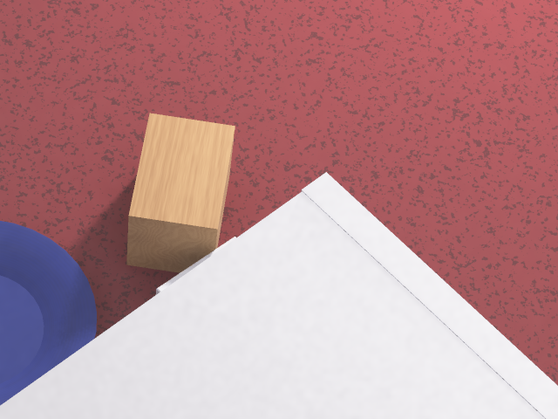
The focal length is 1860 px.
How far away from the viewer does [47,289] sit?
1196mm

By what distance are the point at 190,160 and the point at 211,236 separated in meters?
0.055

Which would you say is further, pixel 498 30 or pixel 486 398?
pixel 498 30

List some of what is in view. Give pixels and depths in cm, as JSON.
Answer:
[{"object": "block", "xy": [179, 192], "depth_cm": 119.0}]

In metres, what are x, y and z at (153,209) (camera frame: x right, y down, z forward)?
(-0.079, 0.000, 1.181)

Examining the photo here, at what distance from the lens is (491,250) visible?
125.6cm

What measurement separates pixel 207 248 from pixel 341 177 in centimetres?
13.0

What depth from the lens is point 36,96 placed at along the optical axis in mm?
1295

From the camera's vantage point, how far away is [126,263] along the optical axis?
1221mm

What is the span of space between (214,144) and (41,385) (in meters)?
0.578

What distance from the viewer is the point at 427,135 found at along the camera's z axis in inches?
51.42

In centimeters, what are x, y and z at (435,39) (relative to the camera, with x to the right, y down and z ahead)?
(11.4, -12.3, 135.7)

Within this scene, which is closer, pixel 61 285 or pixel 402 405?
pixel 402 405

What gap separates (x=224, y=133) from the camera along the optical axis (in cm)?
122.0

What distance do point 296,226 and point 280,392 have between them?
0.233 ft

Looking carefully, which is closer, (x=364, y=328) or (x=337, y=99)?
(x=364, y=328)

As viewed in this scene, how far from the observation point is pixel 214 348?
0.661 m

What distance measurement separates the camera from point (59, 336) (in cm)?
117.6
